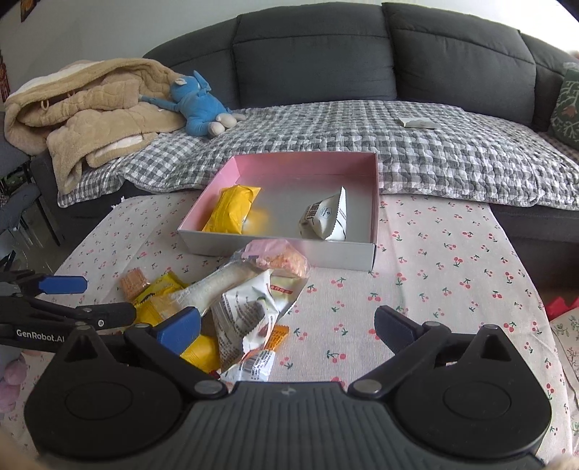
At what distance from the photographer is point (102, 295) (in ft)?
1.082

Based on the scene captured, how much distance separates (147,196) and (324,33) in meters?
0.791

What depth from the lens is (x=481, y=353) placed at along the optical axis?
63 millimetres

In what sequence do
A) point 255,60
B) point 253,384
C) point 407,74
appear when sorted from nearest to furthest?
point 253,384, point 407,74, point 255,60

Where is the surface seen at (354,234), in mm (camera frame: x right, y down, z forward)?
(85, -14, 335)

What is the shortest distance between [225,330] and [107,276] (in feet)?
0.937

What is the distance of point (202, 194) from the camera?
389mm

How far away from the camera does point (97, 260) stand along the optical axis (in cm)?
40.1

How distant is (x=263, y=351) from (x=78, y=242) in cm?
102.3

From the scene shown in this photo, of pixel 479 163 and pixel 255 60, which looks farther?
pixel 255 60

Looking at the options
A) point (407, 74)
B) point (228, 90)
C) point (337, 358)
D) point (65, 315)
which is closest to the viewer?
point (65, 315)

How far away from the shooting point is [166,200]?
20.58 inches

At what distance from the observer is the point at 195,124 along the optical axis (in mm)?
727

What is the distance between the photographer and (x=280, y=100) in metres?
0.830

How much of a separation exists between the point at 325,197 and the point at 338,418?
14.62 inches

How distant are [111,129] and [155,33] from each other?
0.809 meters

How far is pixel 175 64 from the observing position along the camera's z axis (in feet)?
2.891

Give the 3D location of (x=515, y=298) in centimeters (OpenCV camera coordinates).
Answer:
(26.7, 6.2, 22.6)

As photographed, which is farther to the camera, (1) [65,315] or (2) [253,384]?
(1) [65,315]

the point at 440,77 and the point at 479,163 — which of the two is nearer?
the point at 479,163

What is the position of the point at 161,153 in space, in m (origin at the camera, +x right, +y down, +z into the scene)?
(-0.324, -0.237, 0.615)

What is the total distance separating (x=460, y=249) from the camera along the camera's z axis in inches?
11.88

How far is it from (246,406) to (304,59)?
3.204 feet
